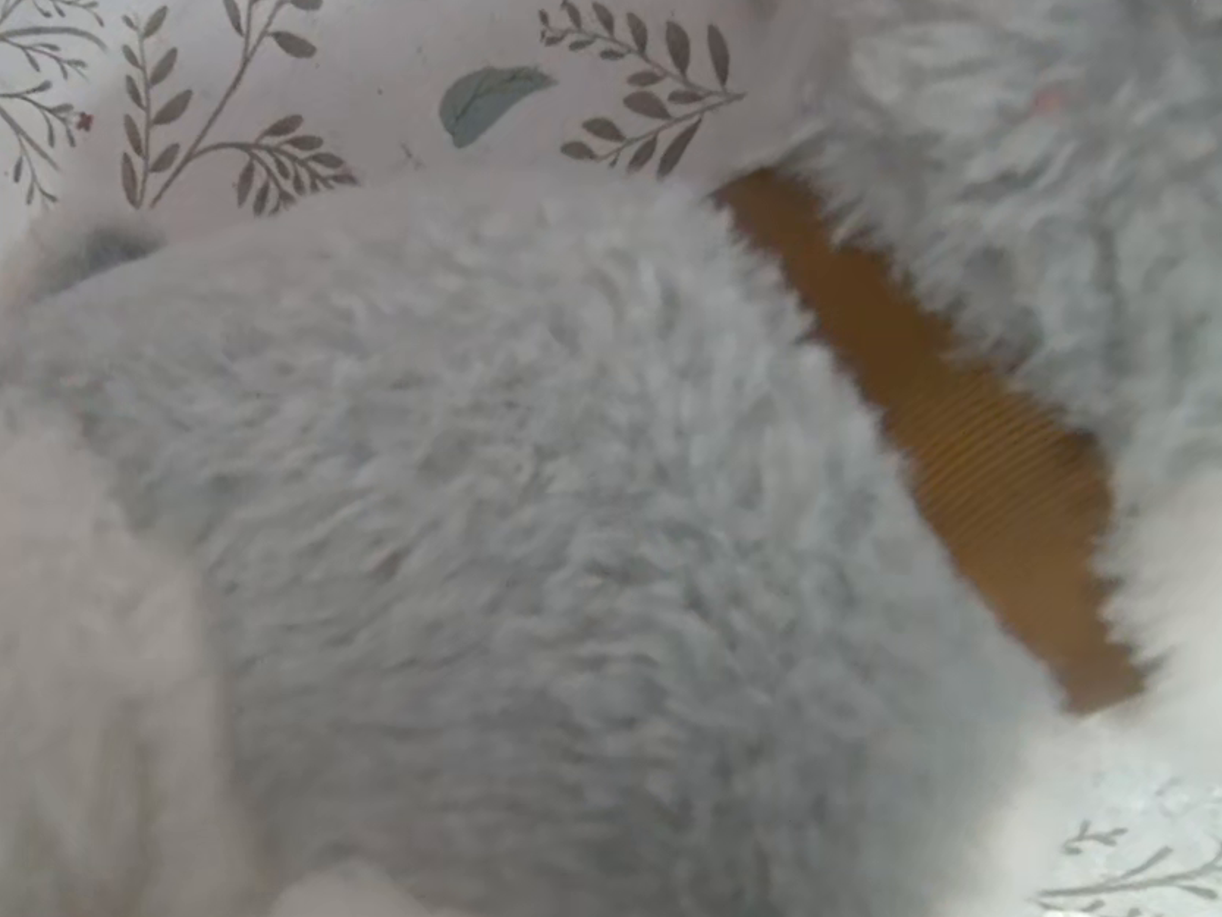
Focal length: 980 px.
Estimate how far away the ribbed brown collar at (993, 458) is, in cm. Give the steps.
True size ~ 4.6 cm
Opposite edges: (856, 245), (1139, 684)
Size in pixels = sqrt((1139 - 856)**2 + (684 - 245)**2) = 522 px
Distance = focal length * true size / size in pixels = 980 * 4.6 / 522 = 8.6 cm
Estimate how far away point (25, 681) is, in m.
0.10
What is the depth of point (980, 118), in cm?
8.2
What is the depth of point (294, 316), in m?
0.10
